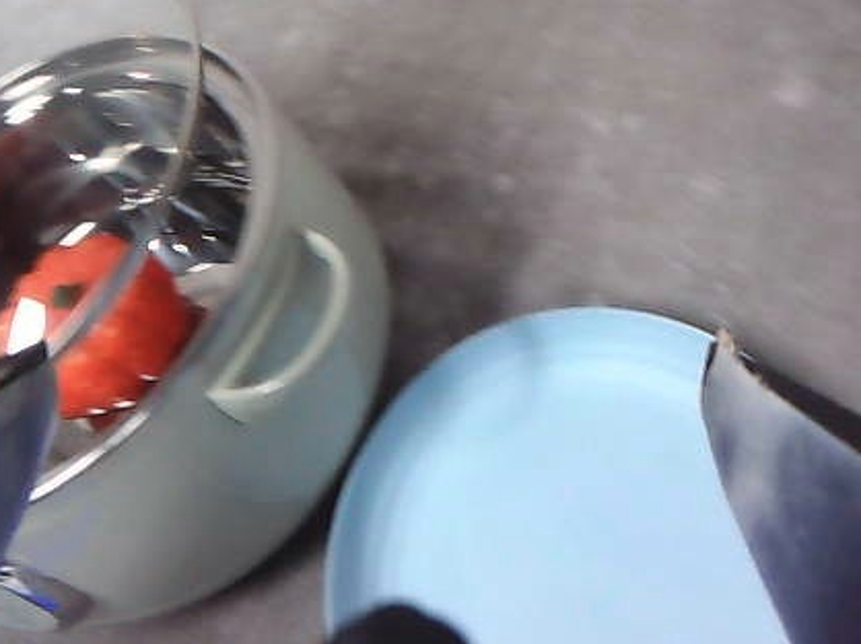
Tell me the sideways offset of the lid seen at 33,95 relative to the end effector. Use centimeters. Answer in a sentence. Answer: The left/right displacement of the lid seen at 33,95 relative to the tool tip is 17.1 centimeters to the left.
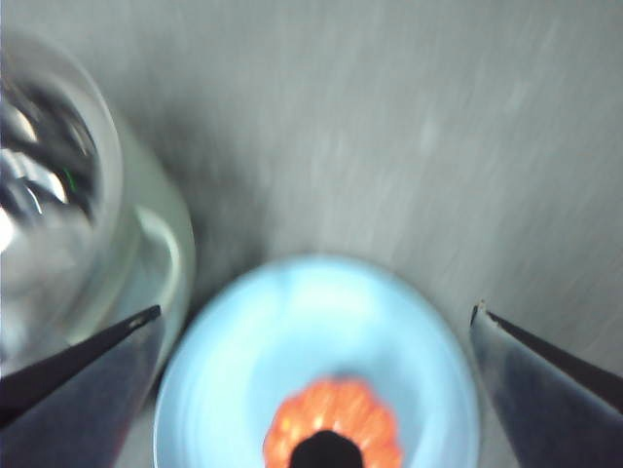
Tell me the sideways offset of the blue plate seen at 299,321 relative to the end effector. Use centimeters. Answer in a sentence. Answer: The left/right displacement of the blue plate seen at 299,321 relative to the tool tip is 1.4 centimeters to the left.
